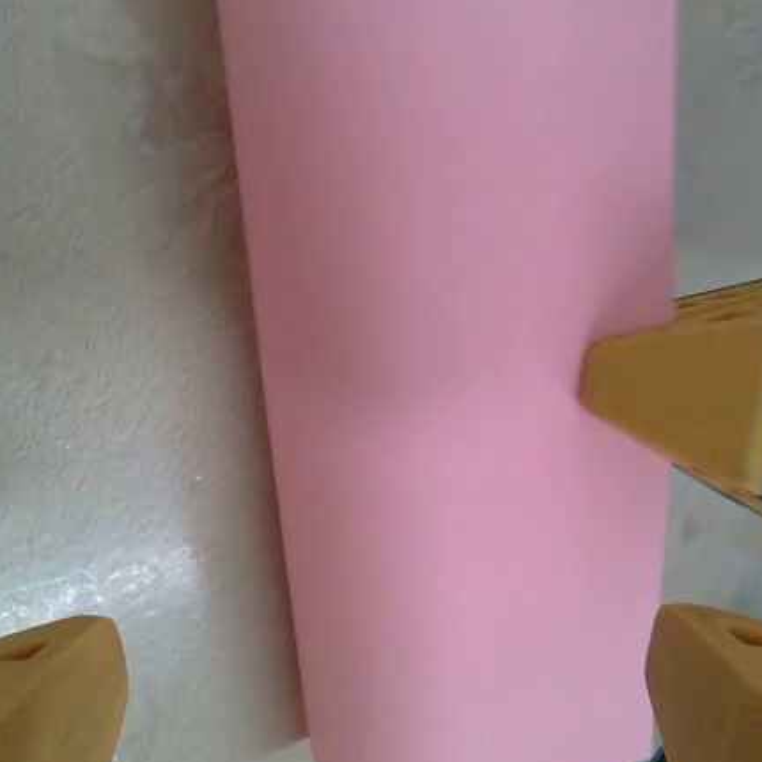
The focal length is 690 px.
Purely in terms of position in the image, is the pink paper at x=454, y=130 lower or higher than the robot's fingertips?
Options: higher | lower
higher
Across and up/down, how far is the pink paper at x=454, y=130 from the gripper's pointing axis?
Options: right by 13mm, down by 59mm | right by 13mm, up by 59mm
right by 13mm, up by 59mm
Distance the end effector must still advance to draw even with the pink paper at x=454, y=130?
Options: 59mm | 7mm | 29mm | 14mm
59mm
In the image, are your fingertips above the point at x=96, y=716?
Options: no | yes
yes
